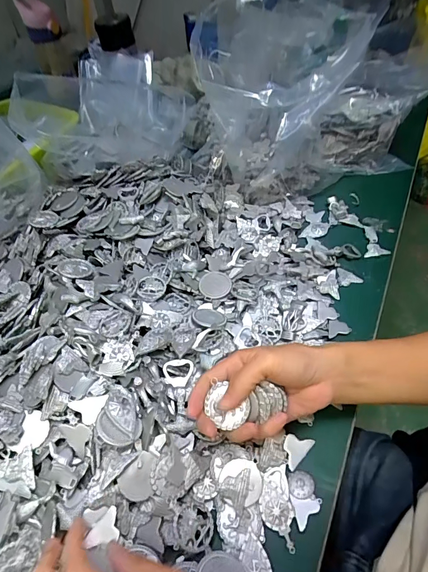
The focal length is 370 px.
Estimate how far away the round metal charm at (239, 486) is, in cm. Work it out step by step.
Endpoints: (236, 458), (236, 509)
Physical span ≈ 4.4 cm
Span in pixels = 509 − 458 = 51 px
Depth = focal length × physical span ÷ span in pixels = 370 × 4.4 ÷ 51 = 31.9 cm
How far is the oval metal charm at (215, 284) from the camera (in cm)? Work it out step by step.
Endpoints: (198, 285), (232, 285)
Physical span ≈ 4.2 cm
Span in pixels = 232 − 198 = 34 px
Depth = focal length × physical span ÷ span in pixels = 370 × 4.2 ÷ 34 = 45.7 cm
